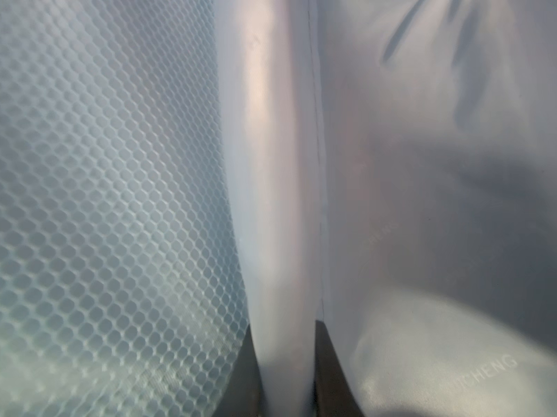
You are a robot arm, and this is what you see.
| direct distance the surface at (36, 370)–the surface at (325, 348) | 7.9 cm |
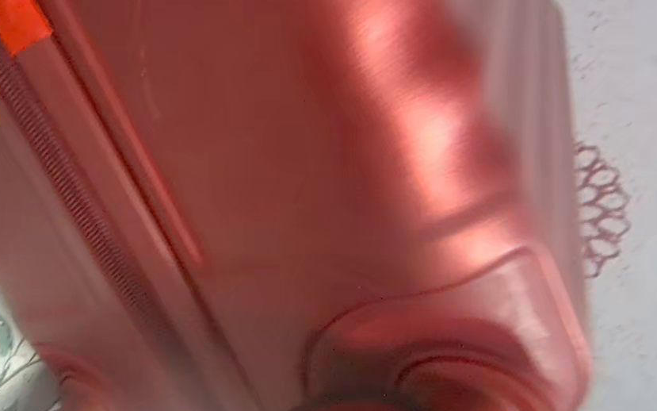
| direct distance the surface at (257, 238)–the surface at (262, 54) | 5.4 cm |
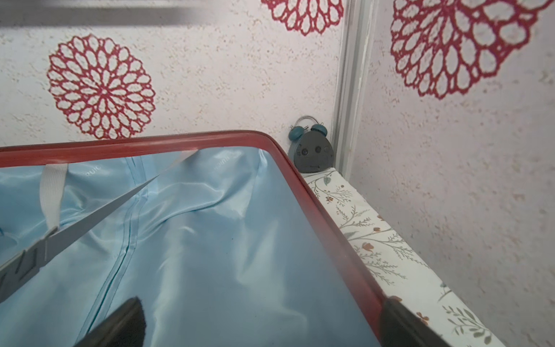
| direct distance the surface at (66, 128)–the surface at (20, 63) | 11.1 cm |
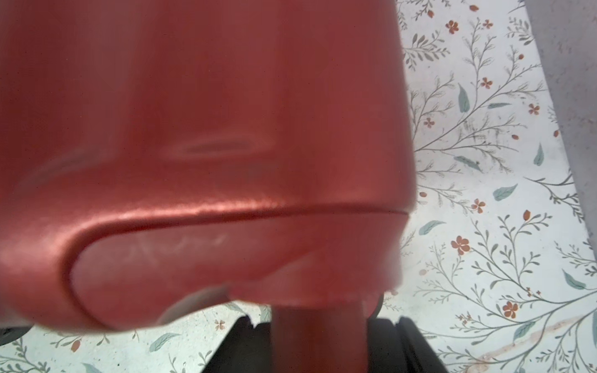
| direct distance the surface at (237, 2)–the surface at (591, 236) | 45.4 cm |
